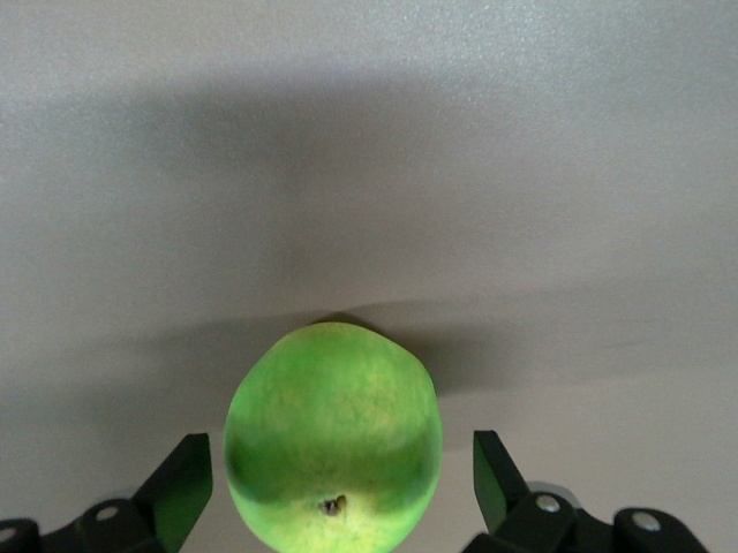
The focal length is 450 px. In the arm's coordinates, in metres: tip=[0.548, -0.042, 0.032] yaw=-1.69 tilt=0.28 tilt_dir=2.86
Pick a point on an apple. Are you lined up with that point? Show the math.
Apple: at (331, 442)
Going straight down, the gripper lands at: (342, 440)
Offset right in the picture: about 0.000 m
Offset up in the picture: about 0.022 m
Picture right, in the arm's axes = (cos(yaw), sin(yaw)) = (cos(-1.69), sin(-1.69)) = (-0.119, -0.993)
Picture up, in the arm's axes = (-sin(yaw), cos(yaw)) = (0.993, -0.119)
Move = offset right * picture right + offset up * picture up = 0.000 * (-0.119, -0.993) + 0.022 * (0.993, -0.119) = (0.022, -0.003) m
New position = tip + move = (0.548, -0.042) + (0.022, -0.003) = (0.570, -0.045) m
Distance to move = sqrt(0.022^2 + (-0.003)^2) = 0.022 m
Lined up (within 0.02 m)? 0.022 >= 0.02, so no
